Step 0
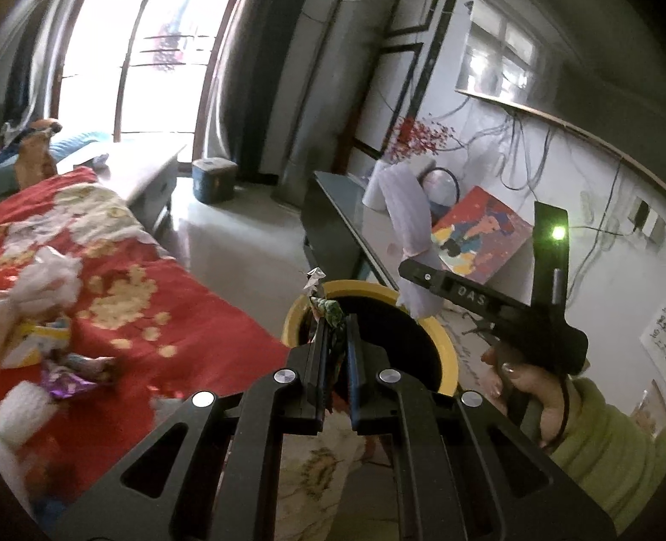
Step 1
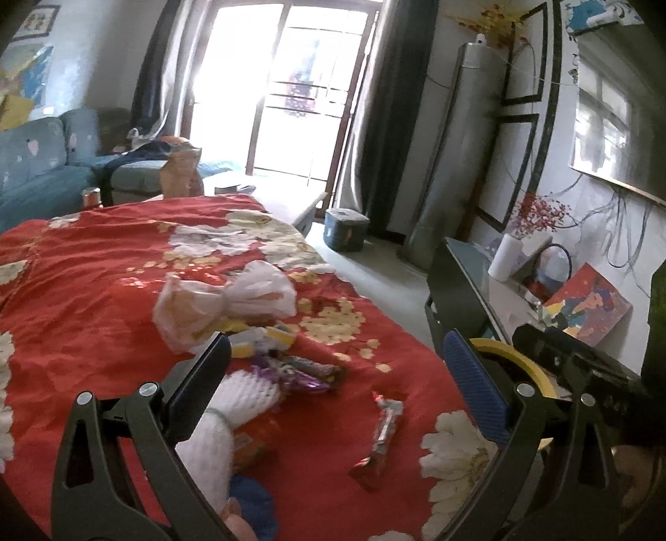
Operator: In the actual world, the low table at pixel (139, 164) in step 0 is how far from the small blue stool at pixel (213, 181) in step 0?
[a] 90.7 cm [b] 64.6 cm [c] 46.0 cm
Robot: b
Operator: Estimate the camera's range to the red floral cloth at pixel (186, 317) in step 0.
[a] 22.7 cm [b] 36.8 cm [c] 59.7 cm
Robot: a
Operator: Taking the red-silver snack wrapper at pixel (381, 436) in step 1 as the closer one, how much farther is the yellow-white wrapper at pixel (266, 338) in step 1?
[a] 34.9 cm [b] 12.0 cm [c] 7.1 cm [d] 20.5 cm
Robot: c
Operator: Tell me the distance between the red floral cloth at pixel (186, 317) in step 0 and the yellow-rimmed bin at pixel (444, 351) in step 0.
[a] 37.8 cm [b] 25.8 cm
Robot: a
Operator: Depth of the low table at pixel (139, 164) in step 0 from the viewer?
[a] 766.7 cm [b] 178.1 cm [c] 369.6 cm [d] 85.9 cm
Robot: d
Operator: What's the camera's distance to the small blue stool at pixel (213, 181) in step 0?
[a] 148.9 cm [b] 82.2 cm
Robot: a
